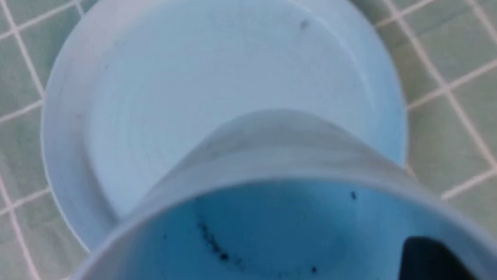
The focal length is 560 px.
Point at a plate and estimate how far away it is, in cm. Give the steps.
Location: (171, 70)
Opposite edges: (41, 129), (379, 38)
Span in the image = √((379 - 41)² + (129 - 38)²) = 350 px
True span ≈ 20.3 cm
Depth = focal length · true span / span in the image = 560 · 20.3 / 350 = 32.5 cm
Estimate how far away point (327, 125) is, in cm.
32.1
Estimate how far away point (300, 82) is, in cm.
32.8
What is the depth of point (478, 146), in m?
0.316
